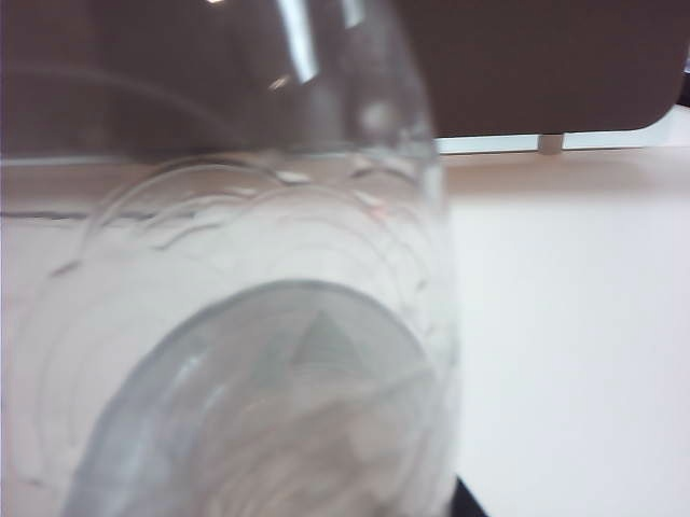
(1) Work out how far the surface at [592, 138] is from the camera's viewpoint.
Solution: 47.5 cm
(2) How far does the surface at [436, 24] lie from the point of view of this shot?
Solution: 41.7 cm
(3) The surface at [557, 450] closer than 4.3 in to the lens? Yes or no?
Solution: no
